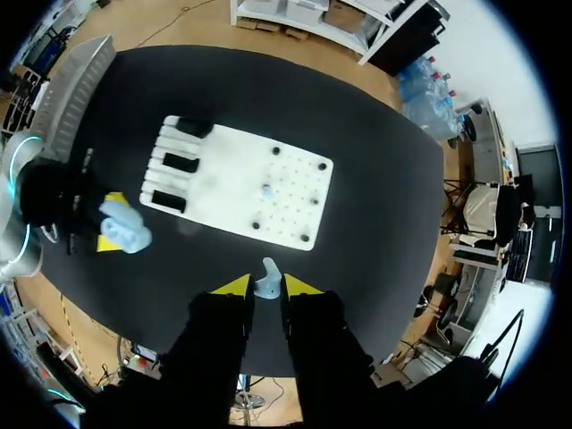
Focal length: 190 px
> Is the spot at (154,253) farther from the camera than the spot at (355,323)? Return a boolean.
false
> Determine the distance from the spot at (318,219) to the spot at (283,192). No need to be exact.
7 cm
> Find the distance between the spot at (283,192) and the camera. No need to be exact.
29 cm
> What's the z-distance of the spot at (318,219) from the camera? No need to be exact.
30 cm
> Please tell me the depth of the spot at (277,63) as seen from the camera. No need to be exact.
29 cm
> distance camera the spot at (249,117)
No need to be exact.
28 cm
